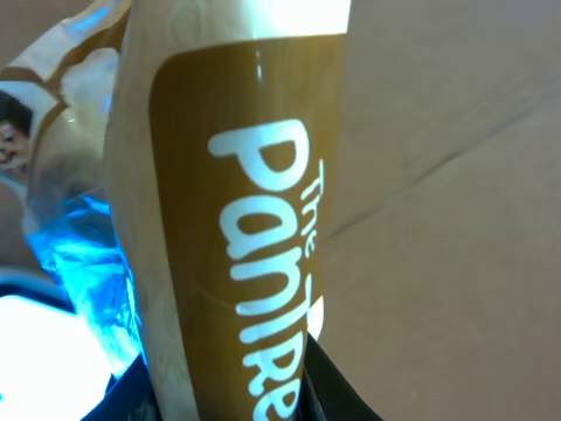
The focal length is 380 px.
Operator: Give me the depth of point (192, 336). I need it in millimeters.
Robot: around 60 mm
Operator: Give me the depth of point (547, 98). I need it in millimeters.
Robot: around 185 mm
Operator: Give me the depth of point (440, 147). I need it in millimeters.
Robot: around 199 mm
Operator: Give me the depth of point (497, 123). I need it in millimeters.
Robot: around 191 mm
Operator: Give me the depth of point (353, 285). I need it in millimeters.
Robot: around 255 mm
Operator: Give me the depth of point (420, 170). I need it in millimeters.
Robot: around 206 mm
